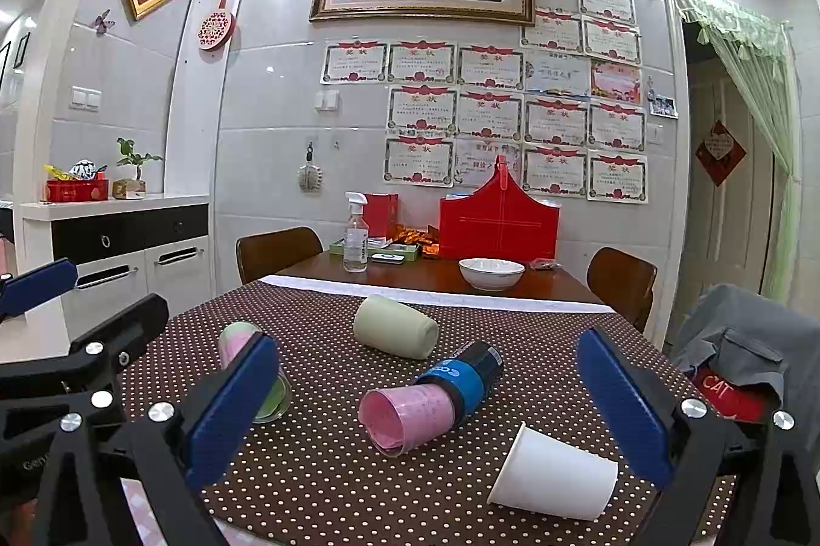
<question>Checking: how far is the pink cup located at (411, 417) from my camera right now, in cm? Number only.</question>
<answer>29.8</answer>
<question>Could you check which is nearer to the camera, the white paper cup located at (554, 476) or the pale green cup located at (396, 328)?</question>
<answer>white paper cup</answer>
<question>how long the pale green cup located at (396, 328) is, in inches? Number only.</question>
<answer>4.8</answer>
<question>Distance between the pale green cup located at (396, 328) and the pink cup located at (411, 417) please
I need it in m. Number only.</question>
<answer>0.204</answer>
